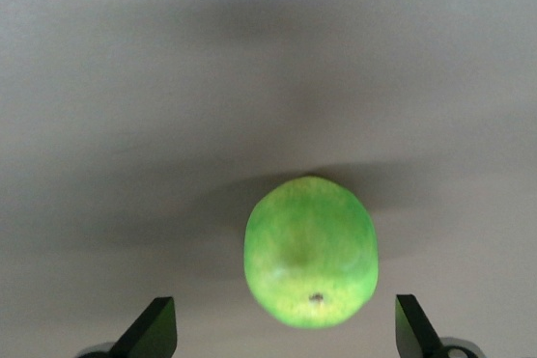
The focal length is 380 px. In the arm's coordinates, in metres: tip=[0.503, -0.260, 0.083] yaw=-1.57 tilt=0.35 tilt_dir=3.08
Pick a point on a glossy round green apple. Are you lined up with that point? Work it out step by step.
Glossy round green apple: at (310, 253)
Where the gripper would land: (289, 258)
Gap right in the picture: about 0.011 m
Gap up in the picture: about 0.002 m
Picture right, in the arm's axes = (cos(yaw), sin(yaw)) = (cos(-1.57), sin(-1.57)) = (0.001, -1.000)
Picture up, in the arm's axes = (-sin(yaw), cos(yaw)) = (1.000, 0.001)
Move = gap right * picture right + gap up * picture up = 0.011 * (0.001, -1.000) + 0.002 * (1.000, 0.001) = (0.002, -0.011) m
Target = tip + move = (0.503, -0.260) + (0.002, -0.011) = (0.505, -0.271) m
Length of the move = sqrt(0.002^2 + (-0.011)^2) = 0.011 m
Lined up (within 0.02 m)? 0.011 < 0.02, so yes
